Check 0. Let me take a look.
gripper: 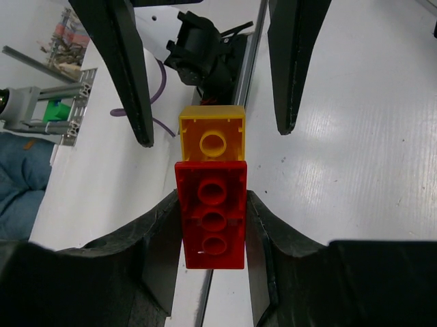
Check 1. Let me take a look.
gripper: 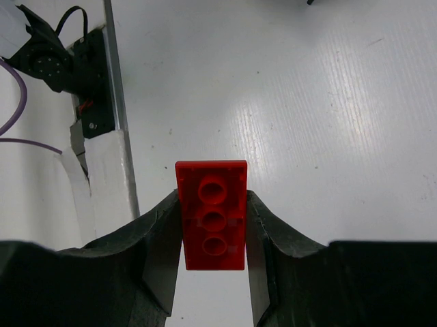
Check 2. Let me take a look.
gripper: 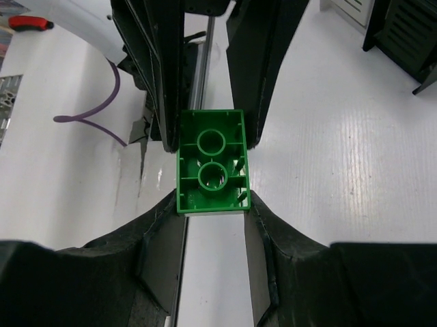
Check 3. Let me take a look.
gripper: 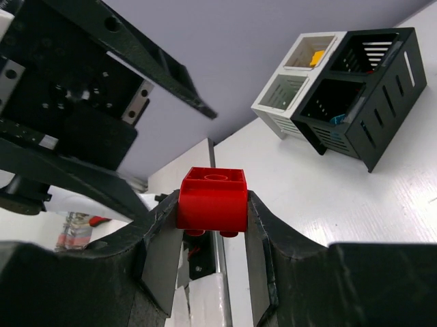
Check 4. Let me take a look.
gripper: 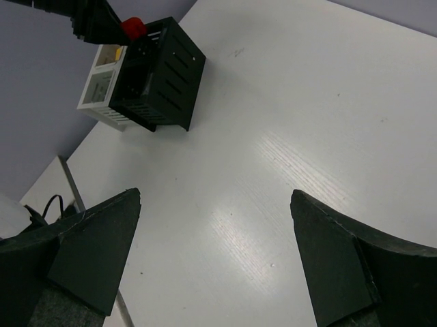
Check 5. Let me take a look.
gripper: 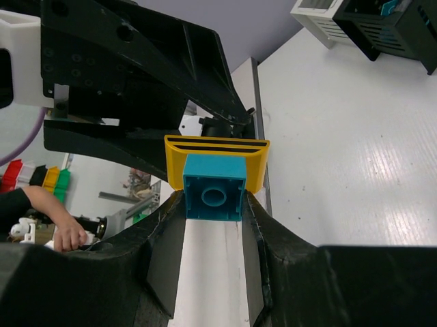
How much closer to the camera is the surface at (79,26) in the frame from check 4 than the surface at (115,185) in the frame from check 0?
7.2 inches

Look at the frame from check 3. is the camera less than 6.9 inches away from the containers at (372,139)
No

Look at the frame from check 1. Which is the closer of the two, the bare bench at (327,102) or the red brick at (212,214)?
The red brick

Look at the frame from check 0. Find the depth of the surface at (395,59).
14.5 inches

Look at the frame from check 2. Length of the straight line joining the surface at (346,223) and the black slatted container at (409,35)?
9.9 inches

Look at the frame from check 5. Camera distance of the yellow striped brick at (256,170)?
6.1 inches

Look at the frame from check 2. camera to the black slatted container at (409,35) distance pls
13.0 inches

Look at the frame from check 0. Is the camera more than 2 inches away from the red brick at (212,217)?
Yes

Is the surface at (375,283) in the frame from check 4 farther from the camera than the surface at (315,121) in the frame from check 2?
No

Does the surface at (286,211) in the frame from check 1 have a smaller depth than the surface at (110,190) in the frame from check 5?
Yes

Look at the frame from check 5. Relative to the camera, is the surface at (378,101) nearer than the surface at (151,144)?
No

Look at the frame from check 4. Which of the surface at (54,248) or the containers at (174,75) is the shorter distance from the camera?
The surface at (54,248)

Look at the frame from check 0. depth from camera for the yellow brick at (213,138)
5.1 inches

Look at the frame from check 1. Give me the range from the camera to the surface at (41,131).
22.3 inches

